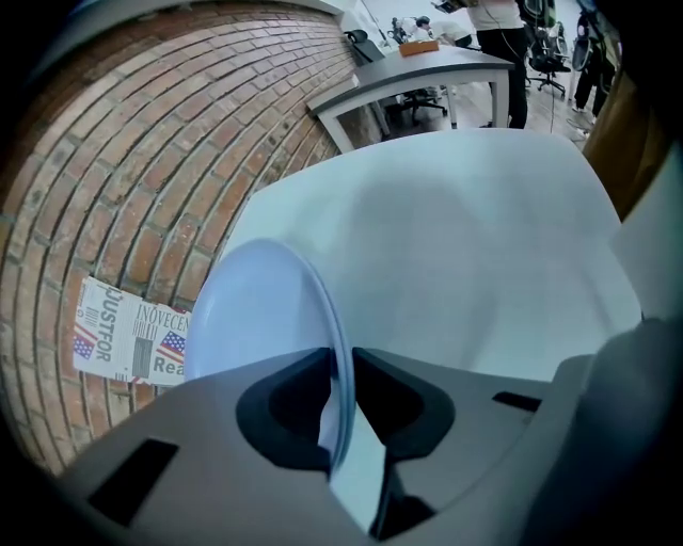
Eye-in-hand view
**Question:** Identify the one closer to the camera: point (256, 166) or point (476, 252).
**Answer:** point (476, 252)

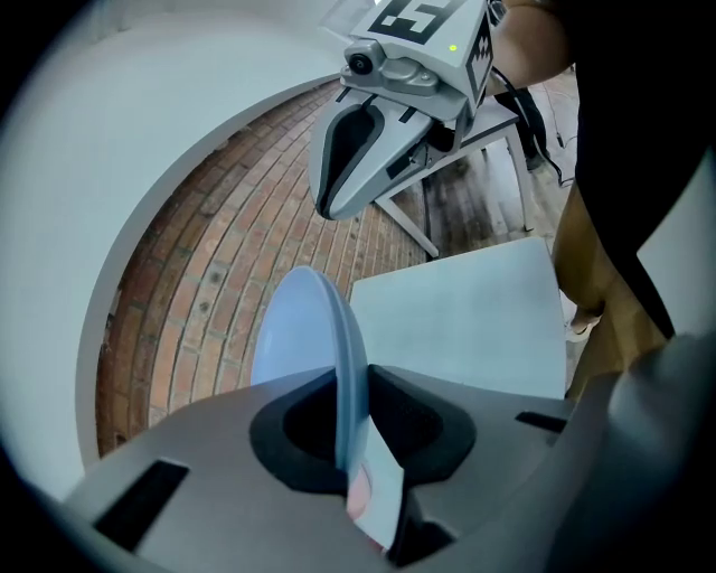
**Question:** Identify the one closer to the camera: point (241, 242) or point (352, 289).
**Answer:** point (241, 242)

